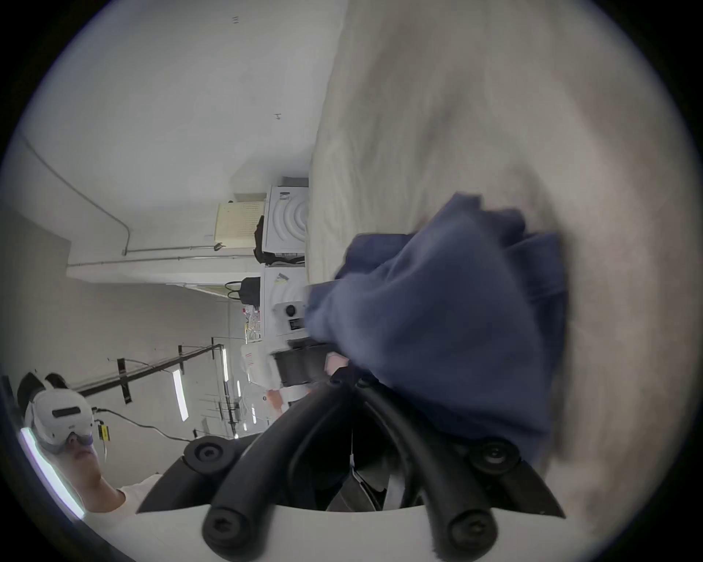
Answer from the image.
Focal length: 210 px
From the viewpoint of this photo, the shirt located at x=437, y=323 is 3.1 inches away.
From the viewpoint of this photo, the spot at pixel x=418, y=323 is 3.3 inches away.
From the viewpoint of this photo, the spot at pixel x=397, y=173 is 7.6 inches away.
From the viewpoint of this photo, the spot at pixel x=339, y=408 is 3.0 inches away.
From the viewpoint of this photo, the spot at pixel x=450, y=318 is 3.1 inches away.
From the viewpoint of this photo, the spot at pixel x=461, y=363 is 2.8 inches away.
